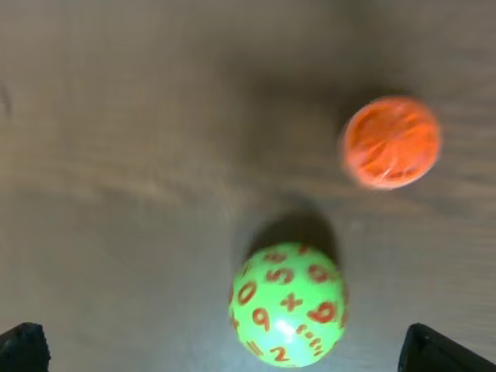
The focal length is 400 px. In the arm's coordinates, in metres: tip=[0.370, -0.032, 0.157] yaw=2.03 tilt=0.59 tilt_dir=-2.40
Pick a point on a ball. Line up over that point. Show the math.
Ball: at (288, 304)
Spot straight below the gripper: (252, 295)
Offset right in the image ≈ 0.017 m
Offset up in the image ≈ -0.003 m
Image right, in the arm's axes = (cos(yaw), sin(yaw)) = (cos(2.03), sin(2.03)) = (-0.443, 0.896)
Image up, in the arm's axes = (-sin(yaw), cos(yaw)) = (-0.896, -0.443)
Move = offset right * image right + offset up * image up = 0.017 * (-0.443, 0.896) + (-0.003) * (-0.896, -0.443) = (-0.005, 0.017) m
Goal = tip + move = (0.370, -0.032) + (-0.005, 0.017) = (0.365, -0.015) m
Length of the move = sqrt((-0.005)^2 + 0.017^2) = 0.018 m
Lined up to begin with (within 0.02 m)? 0.018 < 0.02, so yes
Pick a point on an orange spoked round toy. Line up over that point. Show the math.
Orange spoked round toy: at (390, 140)
Spot straight below the gripper: (252, 295)
Offset right in the image ≈ 0.075 m
Offset up in the image ≈ 0.087 m
Image right, in the arm's axes = (cos(yaw), sin(yaw)) = (cos(2.03), sin(2.03)) = (-0.443, 0.896)
Image up, in the arm's axes = (-sin(yaw), cos(yaw)) = (-0.896, -0.443)
Move = offset right * image right + offset up * image up = 0.075 * (-0.443, 0.896) + 0.087 * (-0.896, -0.443) = (-0.111, 0.029) m
Goal = tip + move = (0.370, -0.032) + (-0.111, 0.029) = (0.259, -0.003) m
Length of the move = sqrt((-0.111)^2 + 0.029^2) = 0.115 m
Lined up to begin with (within 0.02 m)? 0.115 >= 0.02, so no
